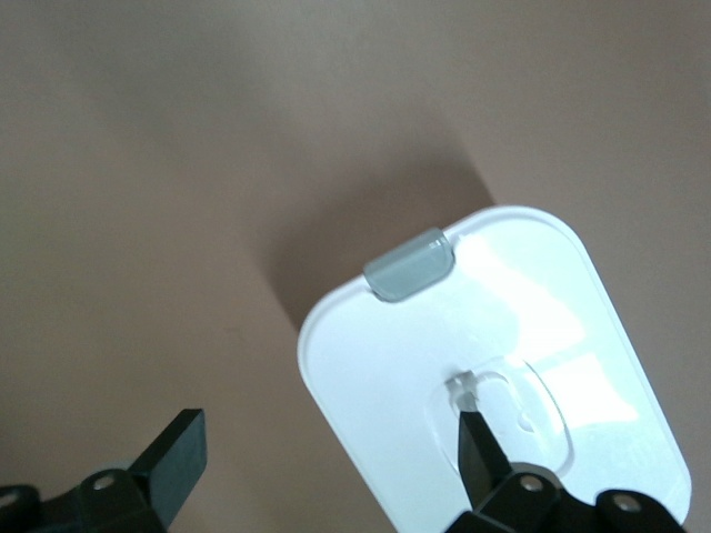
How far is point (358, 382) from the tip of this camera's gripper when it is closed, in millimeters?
175

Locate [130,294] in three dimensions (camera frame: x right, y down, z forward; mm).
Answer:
(-262, 27, 491)

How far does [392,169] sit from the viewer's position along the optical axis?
17.85 inches

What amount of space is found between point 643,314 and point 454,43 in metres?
0.358

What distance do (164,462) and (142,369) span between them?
17.47 inches

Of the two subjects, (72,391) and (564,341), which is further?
(72,391)

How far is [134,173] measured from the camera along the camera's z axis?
46.2 centimetres

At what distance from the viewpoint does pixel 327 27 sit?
42.6 centimetres

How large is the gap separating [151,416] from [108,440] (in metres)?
0.068

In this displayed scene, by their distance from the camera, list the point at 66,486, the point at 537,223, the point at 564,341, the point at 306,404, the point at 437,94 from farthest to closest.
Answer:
the point at 66,486 > the point at 306,404 > the point at 437,94 > the point at 564,341 > the point at 537,223

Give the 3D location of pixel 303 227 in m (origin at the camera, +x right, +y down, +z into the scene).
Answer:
(-0.060, -0.048, 0.469)

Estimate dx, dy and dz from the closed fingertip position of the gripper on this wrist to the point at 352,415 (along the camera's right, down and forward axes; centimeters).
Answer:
(0.5, 5.4, 18.1)

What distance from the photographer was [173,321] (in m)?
0.496

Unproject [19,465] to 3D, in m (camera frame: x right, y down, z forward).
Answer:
(-0.431, 0.247, 0.543)

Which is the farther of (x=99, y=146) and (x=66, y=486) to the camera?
(x=66, y=486)

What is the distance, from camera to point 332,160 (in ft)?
1.487

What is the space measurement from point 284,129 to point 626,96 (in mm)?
348

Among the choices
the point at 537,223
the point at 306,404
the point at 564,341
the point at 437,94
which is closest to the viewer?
the point at 537,223

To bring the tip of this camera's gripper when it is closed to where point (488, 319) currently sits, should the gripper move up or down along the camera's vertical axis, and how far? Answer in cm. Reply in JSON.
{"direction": "up", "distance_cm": 2.6}

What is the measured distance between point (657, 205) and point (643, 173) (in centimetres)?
3.8

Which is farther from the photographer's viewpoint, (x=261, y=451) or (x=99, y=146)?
(x=261, y=451)

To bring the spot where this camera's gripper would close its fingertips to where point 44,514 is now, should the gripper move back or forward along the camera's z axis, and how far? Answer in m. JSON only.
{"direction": "back", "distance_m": 0.063}

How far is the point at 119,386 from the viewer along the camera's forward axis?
51.6 cm

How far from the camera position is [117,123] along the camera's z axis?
452mm

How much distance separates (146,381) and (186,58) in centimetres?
36.7

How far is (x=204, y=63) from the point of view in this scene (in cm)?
43.7

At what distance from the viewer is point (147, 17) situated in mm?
429
